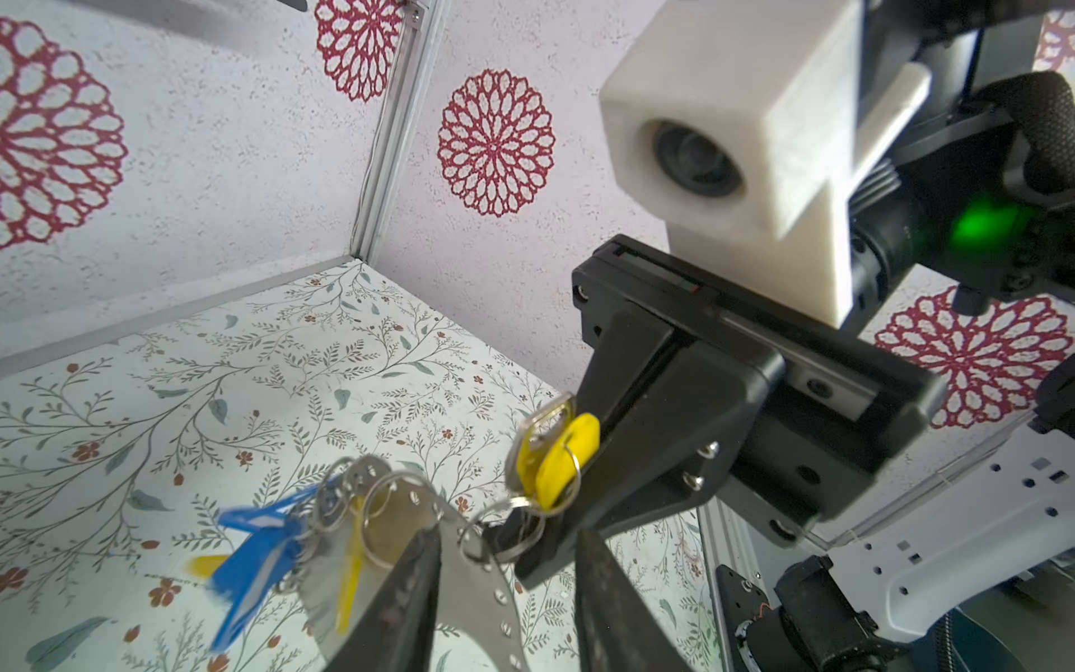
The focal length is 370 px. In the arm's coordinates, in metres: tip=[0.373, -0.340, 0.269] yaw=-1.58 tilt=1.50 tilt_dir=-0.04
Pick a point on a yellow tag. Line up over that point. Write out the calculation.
Yellow tag: at (580, 437)
Spot straight below the gripper: (502, 549)
Error right in the picture ≈ 0.009 m
Error up in the picture ≈ 0.013 m
Picture right, in the arm's axes = (cos(yaw), sin(yaw)) = (cos(-1.58), sin(-1.58)) = (-0.009, -1.000)
Picture up, in the arm's axes = (-sin(yaw), cos(yaw)) = (1.000, -0.009)
Move = error right × picture right + error up × picture up = 0.009 × (-0.009, -1.000) + 0.013 × (1.000, -0.009) = (0.013, -0.009) m
Target = tip + move = (0.373, -0.340) + (0.013, -0.009) = (0.386, -0.349) m
Length of the move = √(0.013² + (-0.009)²) = 0.016 m
Already lined up (within 0.02 m)? 0.016 < 0.02, so yes
